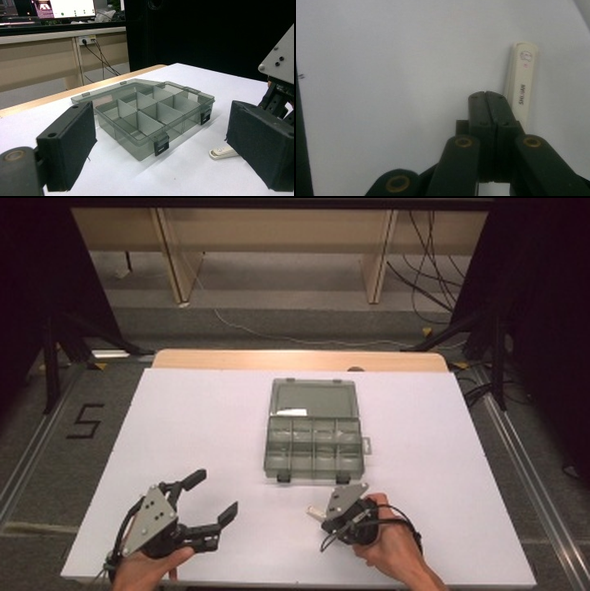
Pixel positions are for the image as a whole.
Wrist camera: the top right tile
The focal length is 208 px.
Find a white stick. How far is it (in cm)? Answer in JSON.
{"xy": [521, 82], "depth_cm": 12.2}
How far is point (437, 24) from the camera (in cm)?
13.0
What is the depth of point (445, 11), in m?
0.133
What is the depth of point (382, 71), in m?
0.120
